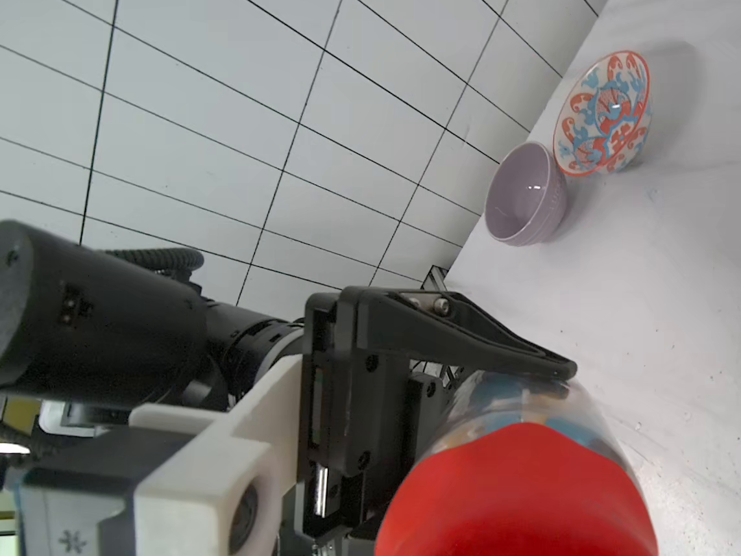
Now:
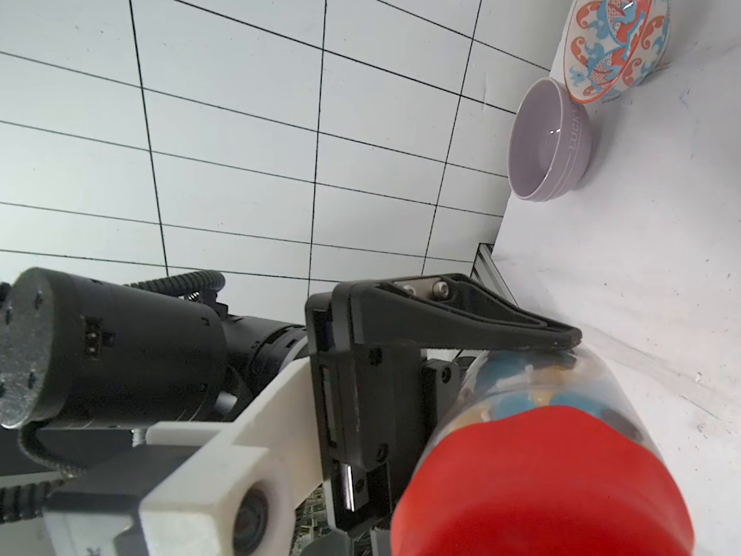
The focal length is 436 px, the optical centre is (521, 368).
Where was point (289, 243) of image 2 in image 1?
[239, 224]
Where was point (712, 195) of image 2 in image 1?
[666, 279]
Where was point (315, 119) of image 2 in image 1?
[298, 111]
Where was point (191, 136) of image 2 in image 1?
[157, 91]
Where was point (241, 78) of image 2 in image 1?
[231, 51]
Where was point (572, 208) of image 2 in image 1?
[537, 257]
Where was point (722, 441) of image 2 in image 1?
[653, 483]
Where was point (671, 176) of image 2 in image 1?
[634, 255]
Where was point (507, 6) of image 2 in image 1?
[503, 66]
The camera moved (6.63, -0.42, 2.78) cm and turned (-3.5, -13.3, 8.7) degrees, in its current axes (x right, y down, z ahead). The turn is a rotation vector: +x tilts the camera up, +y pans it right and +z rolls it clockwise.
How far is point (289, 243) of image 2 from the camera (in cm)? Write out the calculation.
In image 1: (239, 224)
Lens distortion: small, but non-square pixels can throw off triangulation
Depth by eye: about 60.8 cm
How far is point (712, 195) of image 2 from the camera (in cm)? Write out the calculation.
In image 1: (666, 279)
Lens distortion: small, but non-square pixels can throw off triangulation
Depth by eye: about 35.1 cm
